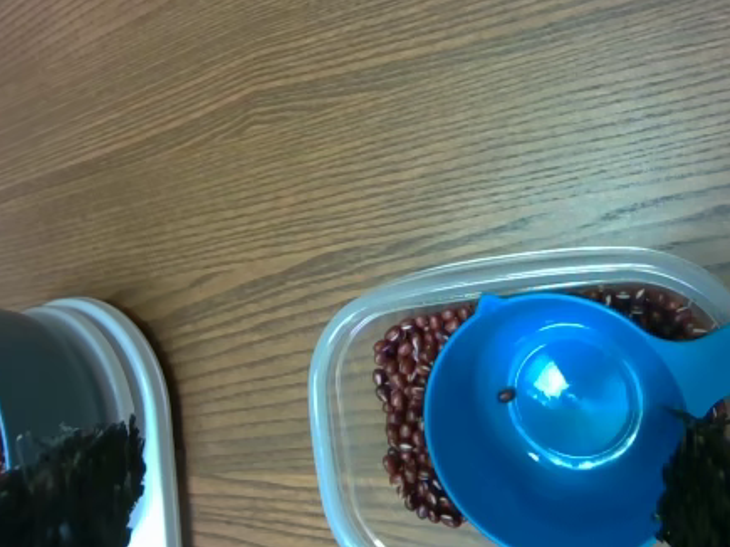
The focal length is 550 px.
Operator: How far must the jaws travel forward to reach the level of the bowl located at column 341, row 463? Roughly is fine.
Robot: It's 3 inches.
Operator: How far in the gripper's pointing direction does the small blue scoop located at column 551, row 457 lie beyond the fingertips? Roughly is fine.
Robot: 3 inches from the fingertips.
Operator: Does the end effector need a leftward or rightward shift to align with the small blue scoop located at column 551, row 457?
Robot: Going by the photo, right.
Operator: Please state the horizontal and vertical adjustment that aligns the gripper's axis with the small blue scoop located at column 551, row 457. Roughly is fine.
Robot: It's 2 inches to the right and 3 inches down.
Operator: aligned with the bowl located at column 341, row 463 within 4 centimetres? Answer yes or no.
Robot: no
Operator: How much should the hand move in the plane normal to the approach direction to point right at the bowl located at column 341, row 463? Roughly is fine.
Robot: The sideways and vertical offset from the gripper's axis to the bowl located at column 341, row 463 is 1 inch to the left and 4 inches down.
